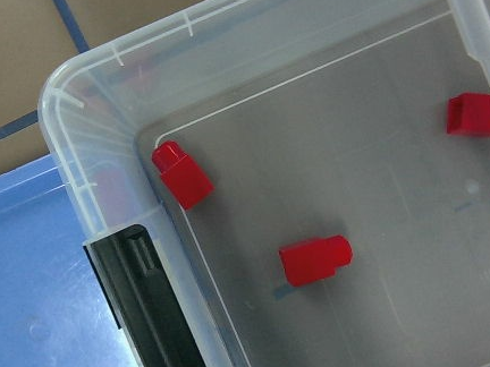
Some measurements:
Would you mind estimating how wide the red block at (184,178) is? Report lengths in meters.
~0.030 meters.
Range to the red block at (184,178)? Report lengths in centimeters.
~43.6 centimeters.
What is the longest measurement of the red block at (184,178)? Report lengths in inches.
~2.3 inches.
